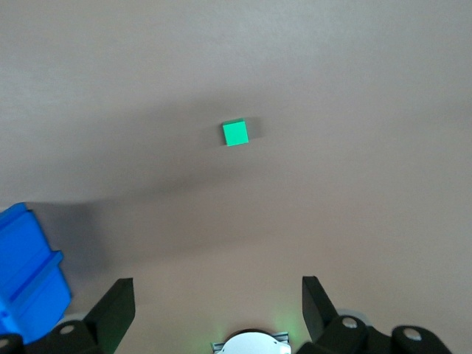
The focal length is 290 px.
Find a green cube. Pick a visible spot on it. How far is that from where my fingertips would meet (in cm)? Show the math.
Where the fingertips would meet: at (219, 282), depth ≈ 16.4 cm
Green cube: at (234, 130), depth ≈ 46.6 cm
Forward = object depth - fingertip depth = 46.6 - 16.4 = 30.2 cm
Right of the fingertips ≈ 0.6 cm
Down from the fingertips ≈ -13.7 cm
Distance = sqrt(forward^2 + right^2 + down^2) = sqrt(30.2^2 + 0.6^2 + (-13.7)^2) = 33.2 cm
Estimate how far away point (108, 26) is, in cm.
42.7
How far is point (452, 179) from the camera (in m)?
0.52
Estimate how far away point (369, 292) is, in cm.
62.6
